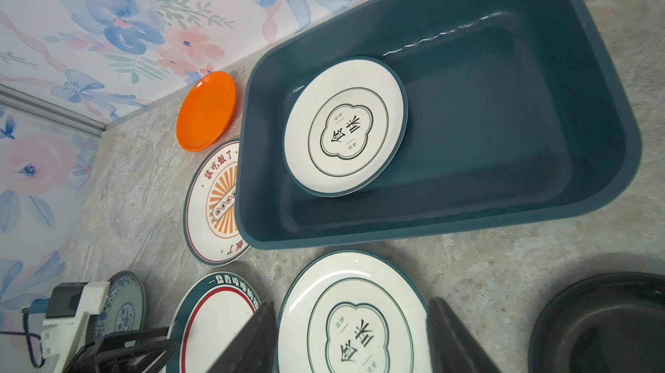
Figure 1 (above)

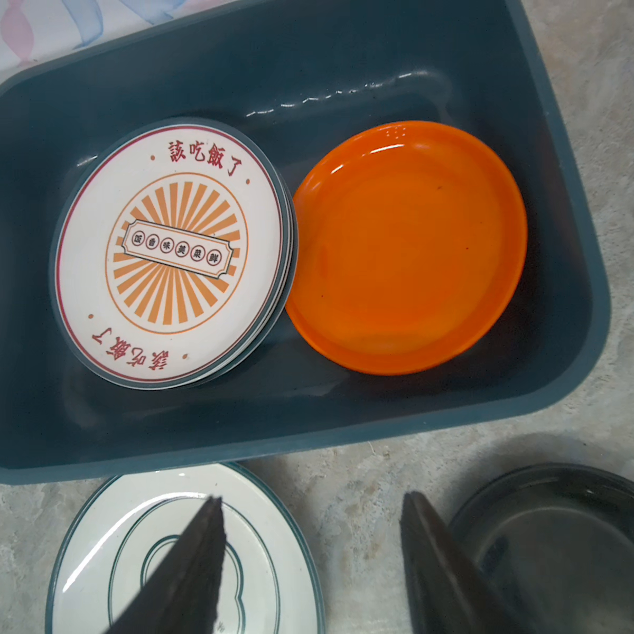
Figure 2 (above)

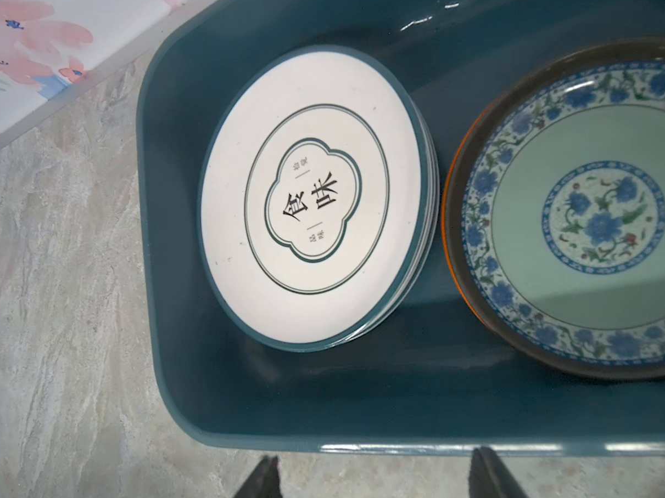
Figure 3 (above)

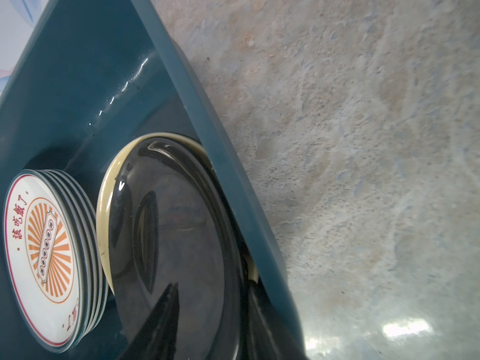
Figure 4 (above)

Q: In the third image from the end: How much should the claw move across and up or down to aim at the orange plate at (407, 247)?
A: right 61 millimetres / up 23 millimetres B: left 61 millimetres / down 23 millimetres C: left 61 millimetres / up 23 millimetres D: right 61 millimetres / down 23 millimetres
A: A
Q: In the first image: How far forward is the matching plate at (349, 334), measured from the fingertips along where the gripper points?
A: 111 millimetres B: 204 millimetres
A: A
